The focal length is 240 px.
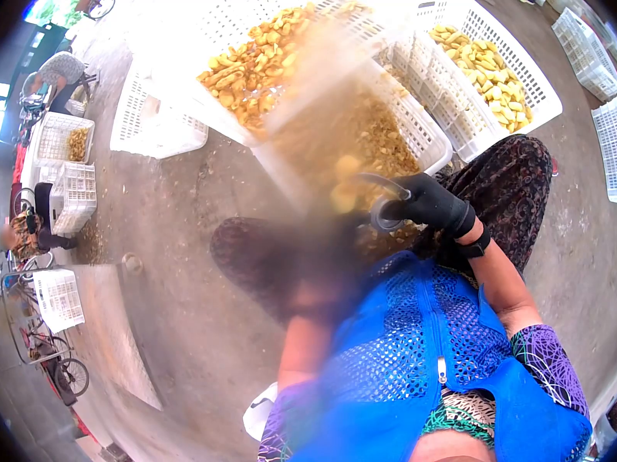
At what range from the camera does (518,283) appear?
23.7cm

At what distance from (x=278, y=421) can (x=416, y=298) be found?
26.4cm

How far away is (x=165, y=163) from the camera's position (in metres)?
0.913

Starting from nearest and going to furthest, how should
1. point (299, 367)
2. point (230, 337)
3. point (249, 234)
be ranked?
point (299, 367)
point (249, 234)
point (230, 337)

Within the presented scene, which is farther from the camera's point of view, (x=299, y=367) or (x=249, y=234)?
(x=249, y=234)

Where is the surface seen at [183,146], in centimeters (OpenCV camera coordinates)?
(-51.5, -34.8, 83.4)

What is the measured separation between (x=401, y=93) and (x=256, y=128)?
331mm

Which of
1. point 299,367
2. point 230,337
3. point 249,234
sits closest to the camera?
point 299,367

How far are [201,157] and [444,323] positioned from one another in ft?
3.199

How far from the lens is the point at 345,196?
29.8cm

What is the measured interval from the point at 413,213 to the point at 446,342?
6.98 inches

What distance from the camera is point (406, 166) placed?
61.3 cm

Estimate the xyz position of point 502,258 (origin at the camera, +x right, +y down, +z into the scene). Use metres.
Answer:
(0.276, 0.038, 0.253)

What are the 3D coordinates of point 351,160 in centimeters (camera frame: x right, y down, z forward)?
(5.3, -8.8, 28.4)

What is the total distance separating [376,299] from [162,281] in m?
1.000

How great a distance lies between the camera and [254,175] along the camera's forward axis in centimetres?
81.2

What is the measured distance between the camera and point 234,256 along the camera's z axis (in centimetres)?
38.5

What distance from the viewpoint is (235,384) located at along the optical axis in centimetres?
88.8

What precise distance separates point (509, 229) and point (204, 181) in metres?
0.953

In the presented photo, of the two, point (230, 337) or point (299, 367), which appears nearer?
point (299, 367)

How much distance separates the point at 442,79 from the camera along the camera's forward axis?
475 millimetres

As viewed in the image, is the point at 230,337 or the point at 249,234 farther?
the point at 230,337

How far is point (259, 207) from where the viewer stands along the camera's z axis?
2.693 ft
